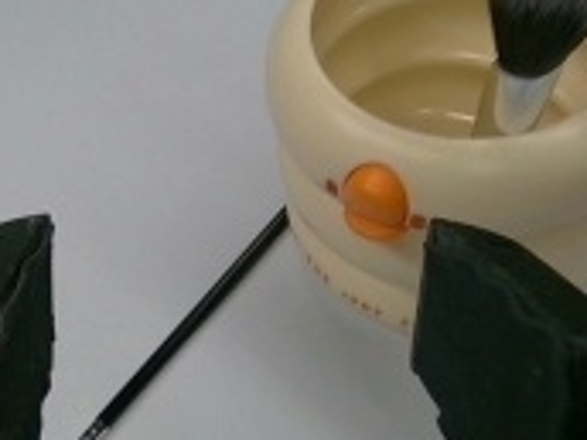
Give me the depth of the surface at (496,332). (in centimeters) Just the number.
8.4

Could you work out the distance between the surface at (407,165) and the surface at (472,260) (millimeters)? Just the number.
90

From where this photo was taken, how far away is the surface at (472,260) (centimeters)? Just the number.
9.0

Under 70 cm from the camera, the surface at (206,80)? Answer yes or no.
Yes

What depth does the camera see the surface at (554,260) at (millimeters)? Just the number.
206

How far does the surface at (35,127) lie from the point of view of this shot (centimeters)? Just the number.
31.8

